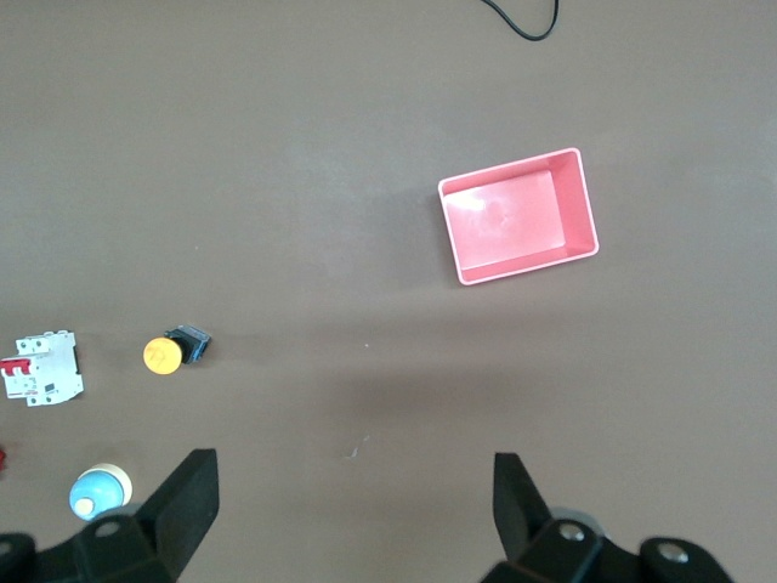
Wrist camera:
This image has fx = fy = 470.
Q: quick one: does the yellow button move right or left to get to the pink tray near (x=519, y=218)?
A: Right
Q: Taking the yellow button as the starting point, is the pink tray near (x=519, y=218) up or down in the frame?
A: Up
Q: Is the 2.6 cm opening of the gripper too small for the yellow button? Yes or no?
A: Yes
